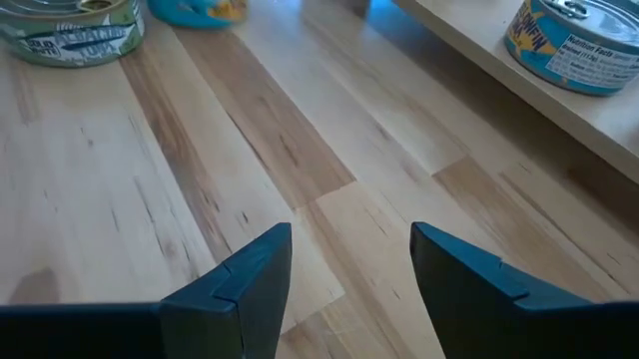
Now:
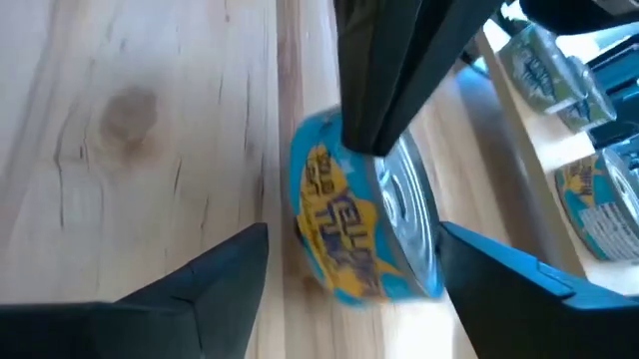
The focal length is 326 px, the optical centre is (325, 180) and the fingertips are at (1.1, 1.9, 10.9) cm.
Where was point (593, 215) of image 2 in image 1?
[563, 61]
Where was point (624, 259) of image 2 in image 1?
[629, 79]
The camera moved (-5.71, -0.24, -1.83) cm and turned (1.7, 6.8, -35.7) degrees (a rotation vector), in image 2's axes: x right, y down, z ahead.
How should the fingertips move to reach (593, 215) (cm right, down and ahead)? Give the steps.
Match in image 1: (563, 61)
Lens distortion: small
Without the rotation = (563, 61) rotated by (-1.7, -6.8, 35.7) degrees = (528, 216)
Disparity in x = 528 - 593 = -65 px
Pixels from centre = 528 - 325 = 203 px
Depth = (focal length · move right - pixels from centre · move ahead) / disparity = (326 · (-5.71) - 203 · (-1.83)) / (-65) = (-1861.46 - (-371.49)) / (-65) = -1489.97 / (-65) = 22.9 cm
Right of the camera ≈ 19.1 cm
Down from the camera ≈ 2.5 cm
Offset = (right, down, depth) - fingertips = (19.1, 2.5, 22.9) - (1.1, 1.9, 10.9) = (18.0, 0.6, 12.0) cm
Between the fingers? no
